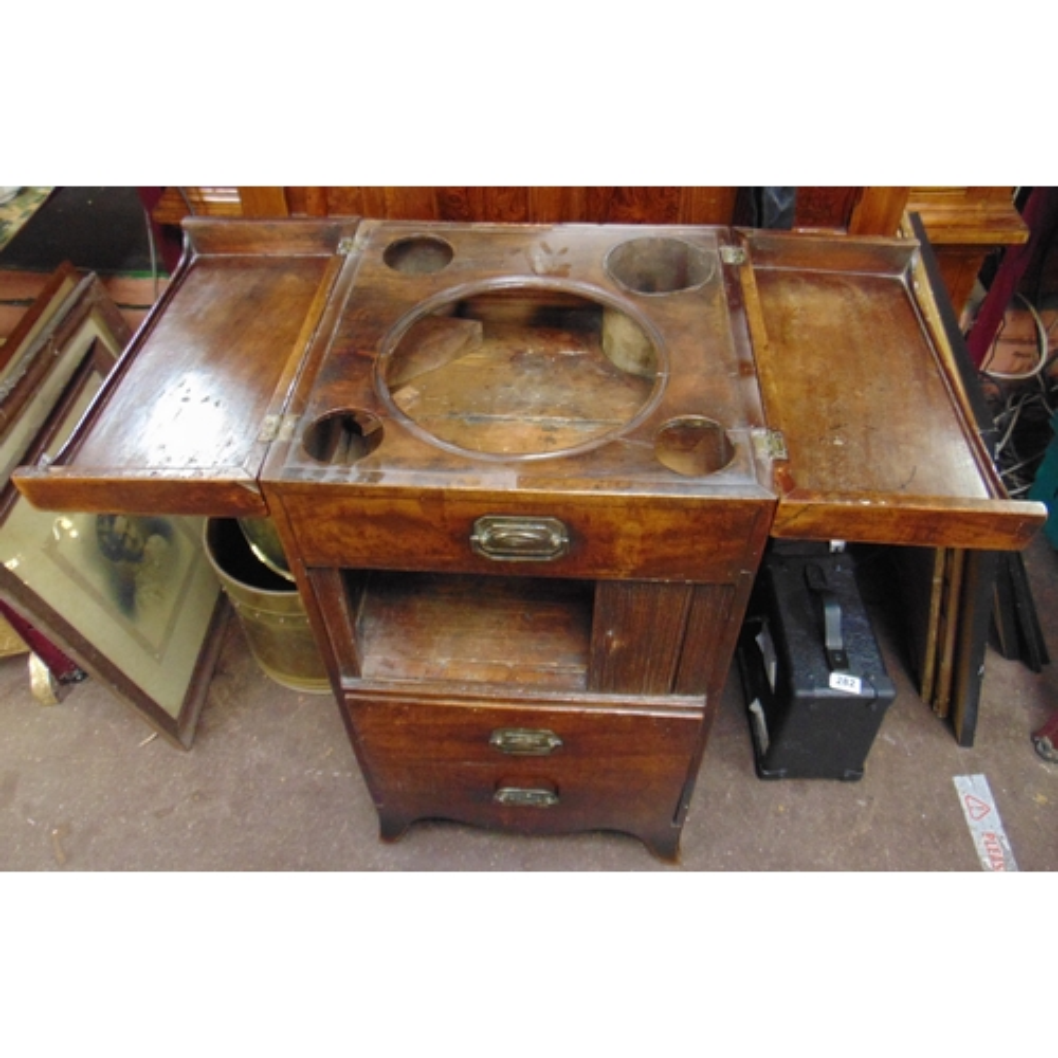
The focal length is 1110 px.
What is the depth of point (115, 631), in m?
1.51
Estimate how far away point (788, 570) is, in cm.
154.8
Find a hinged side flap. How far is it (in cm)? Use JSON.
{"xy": [206, 377], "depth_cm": 112.5}
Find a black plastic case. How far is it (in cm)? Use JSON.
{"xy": [811, 669], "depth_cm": 143.8}
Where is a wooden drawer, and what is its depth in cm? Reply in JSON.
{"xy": [578, 519], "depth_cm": 99.3}
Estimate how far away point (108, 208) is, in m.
1.95
